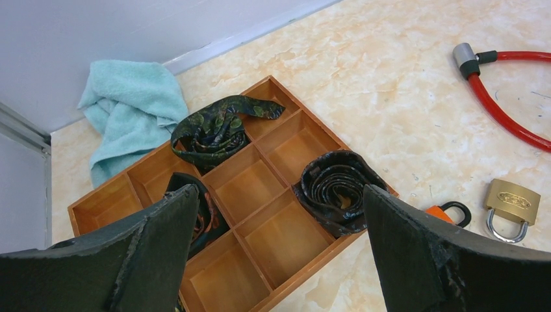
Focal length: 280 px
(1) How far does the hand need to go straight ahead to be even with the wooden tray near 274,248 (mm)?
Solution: That'd be 57 mm.
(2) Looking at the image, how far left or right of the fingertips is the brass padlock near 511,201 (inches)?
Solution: Roughly 10.5 in right for the brass padlock near 511,201.
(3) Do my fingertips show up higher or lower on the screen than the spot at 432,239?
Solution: The fingertips are higher in the photo.
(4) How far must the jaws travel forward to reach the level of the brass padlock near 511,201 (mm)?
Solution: The brass padlock near 511,201: 85 mm.
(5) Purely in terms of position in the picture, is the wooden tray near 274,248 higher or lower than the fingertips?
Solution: The wooden tray near 274,248 is lower in the picture.
